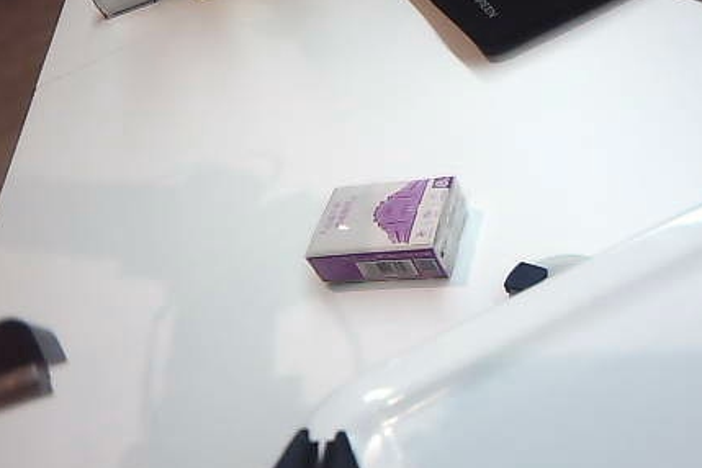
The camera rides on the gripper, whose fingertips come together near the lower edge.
How far am I from the purple-and-white box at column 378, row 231, measured at the fingertips? Answer in inches. Number only.
Answer:
11.5
